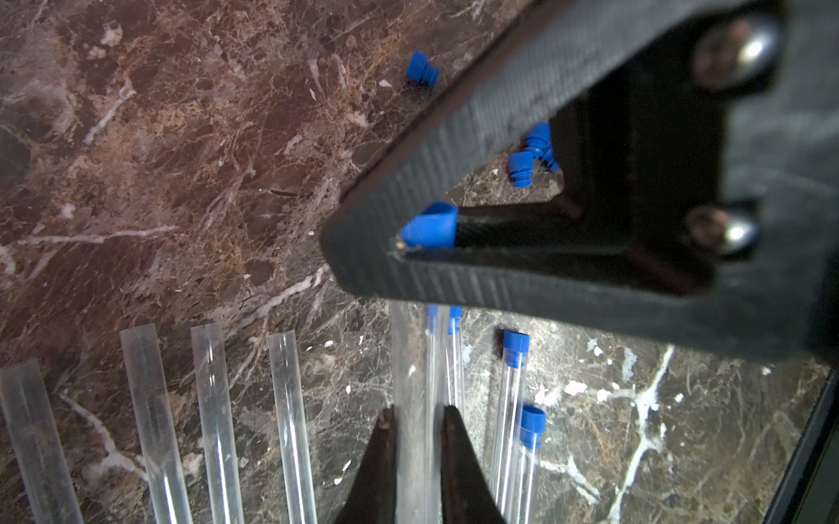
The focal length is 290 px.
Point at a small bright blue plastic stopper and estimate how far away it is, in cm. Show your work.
Pixel: (517, 343)
Endpoints: (513, 367), (517, 333)
Apparent span = sqrt((517 - 513)^2 + (367 - 333)^2) = 34 px
Actual span ≈ 2.0 cm
Depth = focal length * actual span / apparent span = 290 * 2.0 / 34 = 17.1 cm
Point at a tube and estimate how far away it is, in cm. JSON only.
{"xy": [141, 350], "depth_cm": 17.0}
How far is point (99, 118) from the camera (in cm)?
18.2
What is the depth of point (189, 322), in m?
0.177
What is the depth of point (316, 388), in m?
0.181
